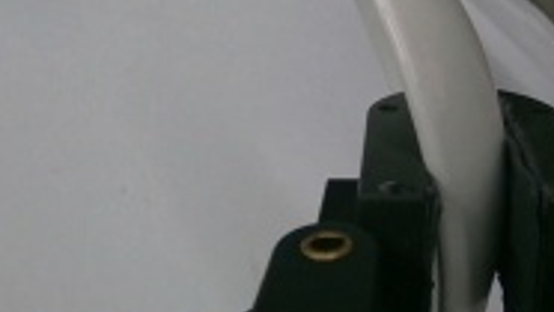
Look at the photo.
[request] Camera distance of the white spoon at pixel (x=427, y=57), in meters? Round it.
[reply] 0.09 meters.
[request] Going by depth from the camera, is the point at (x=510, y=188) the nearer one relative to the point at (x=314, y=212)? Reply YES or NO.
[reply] YES.
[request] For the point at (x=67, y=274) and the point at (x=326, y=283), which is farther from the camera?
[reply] The point at (x=67, y=274).
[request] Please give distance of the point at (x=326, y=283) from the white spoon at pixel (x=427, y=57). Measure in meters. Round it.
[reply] 0.04 meters.
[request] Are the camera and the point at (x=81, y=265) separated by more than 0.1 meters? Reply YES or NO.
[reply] YES.
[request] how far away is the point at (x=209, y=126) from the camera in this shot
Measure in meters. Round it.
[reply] 0.20 meters.
